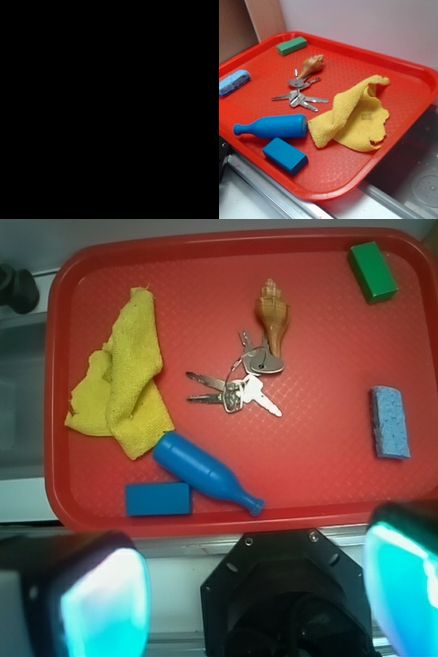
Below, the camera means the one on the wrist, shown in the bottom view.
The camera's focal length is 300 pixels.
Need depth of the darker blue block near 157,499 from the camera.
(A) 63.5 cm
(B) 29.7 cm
(B)
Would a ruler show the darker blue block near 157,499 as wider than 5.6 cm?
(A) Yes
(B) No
(B)
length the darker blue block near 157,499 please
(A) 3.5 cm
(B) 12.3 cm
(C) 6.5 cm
(C)
